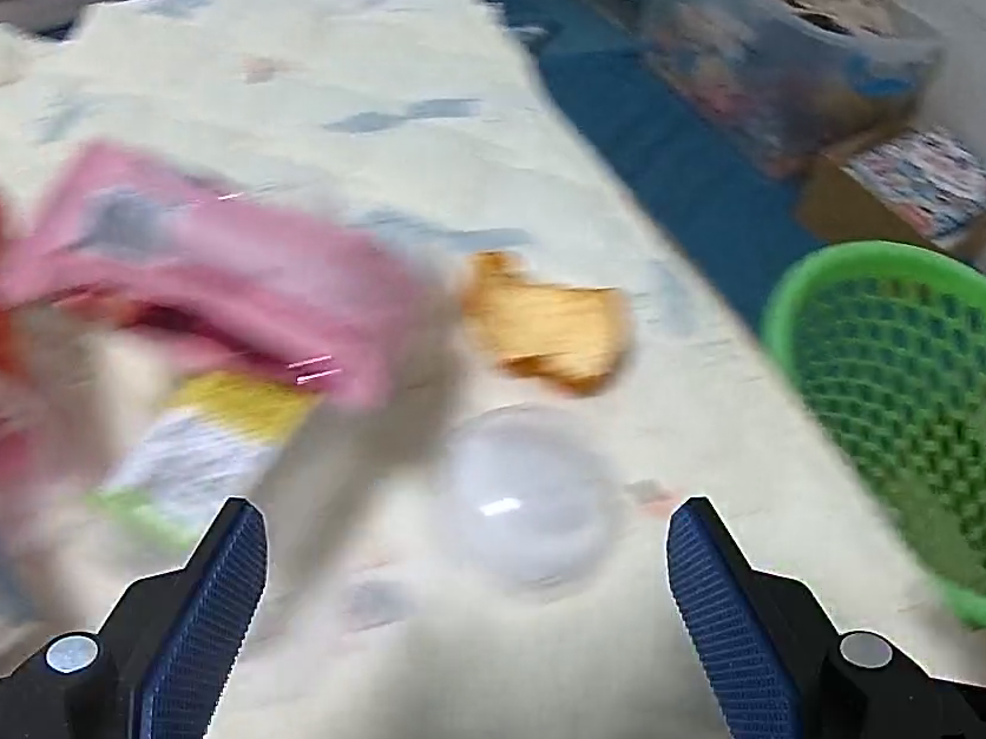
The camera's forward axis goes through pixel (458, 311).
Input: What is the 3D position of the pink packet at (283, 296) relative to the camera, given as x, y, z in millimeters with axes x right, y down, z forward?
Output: (-48, -8, 194)
